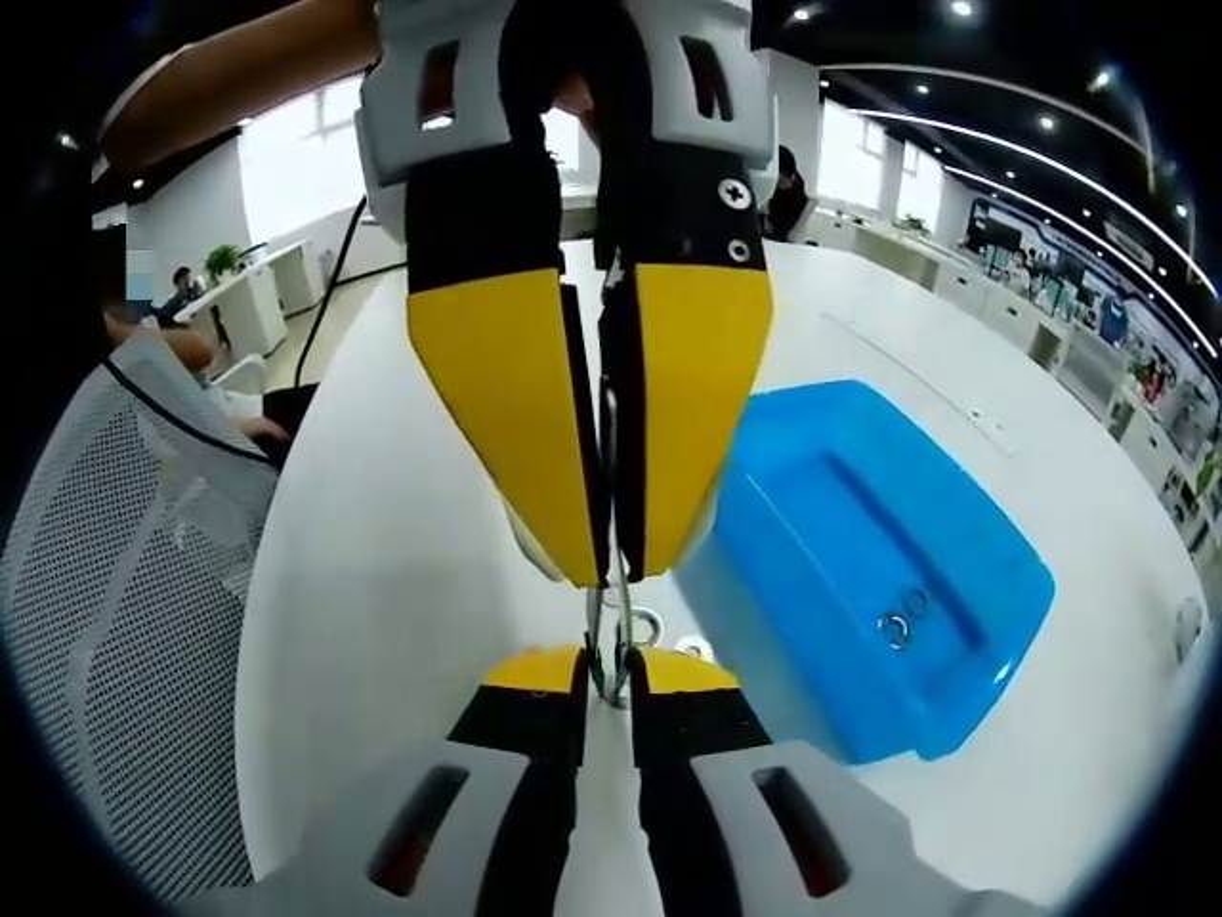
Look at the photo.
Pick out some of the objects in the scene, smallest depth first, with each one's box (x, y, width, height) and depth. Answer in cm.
metal ring: [876, 613, 35, 37]; 14.1 cm
metal ring: [674, 636, 42, 27]; 14.8 cm
metal ring: [901, 586, 31, 33]; 15.1 cm
blue plastic tray: [714, 382, 340, 380]; 15.3 cm
white cabinet: [806, 212, 51, 38]; 251.2 cm
white cabinet: [263, 241, 62, 74]; 262.0 cm

